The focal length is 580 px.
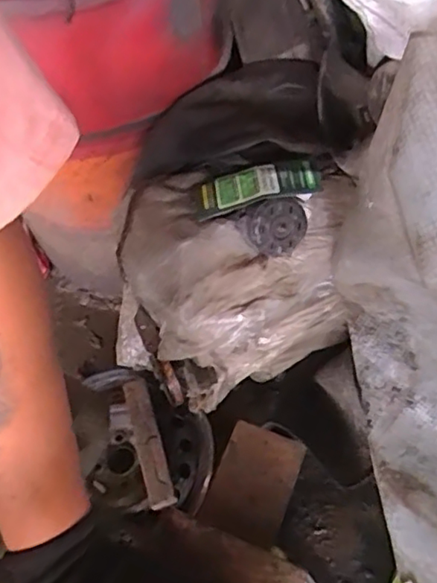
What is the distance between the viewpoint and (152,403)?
1.304 m

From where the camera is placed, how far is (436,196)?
0.656 metres

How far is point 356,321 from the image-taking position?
1.107m

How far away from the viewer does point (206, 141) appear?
1072 millimetres

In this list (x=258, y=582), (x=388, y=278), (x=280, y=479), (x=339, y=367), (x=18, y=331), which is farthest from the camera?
(x=339, y=367)

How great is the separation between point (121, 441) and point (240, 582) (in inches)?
36.01

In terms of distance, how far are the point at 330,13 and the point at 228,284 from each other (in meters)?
0.540

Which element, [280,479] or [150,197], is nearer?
[280,479]

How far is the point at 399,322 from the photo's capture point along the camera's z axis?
102.8 cm

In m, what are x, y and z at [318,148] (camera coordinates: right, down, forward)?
(0.177, -0.253, 1.016)

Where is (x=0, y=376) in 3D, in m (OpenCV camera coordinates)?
(-0.122, 0.048, 0.343)

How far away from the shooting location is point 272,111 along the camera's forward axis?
1.101 m

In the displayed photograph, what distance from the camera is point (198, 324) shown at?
0.972m

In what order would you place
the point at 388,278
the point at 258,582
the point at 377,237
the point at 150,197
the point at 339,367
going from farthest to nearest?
1. the point at 339,367
2. the point at 150,197
3. the point at 388,278
4. the point at 377,237
5. the point at 258,582

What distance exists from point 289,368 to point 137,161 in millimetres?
628

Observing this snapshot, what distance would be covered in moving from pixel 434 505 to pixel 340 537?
1.089 feet

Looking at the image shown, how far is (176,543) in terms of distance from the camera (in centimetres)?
43.3

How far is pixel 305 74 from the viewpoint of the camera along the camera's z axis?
109.7 cm

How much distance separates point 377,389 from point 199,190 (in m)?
0.508

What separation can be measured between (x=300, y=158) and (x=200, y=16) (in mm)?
284

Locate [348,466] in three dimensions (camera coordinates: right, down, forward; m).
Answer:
(0.280, 0.376, 1.240)

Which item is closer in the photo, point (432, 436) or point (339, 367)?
point (432, 436)

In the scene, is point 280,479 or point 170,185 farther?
point 170,185
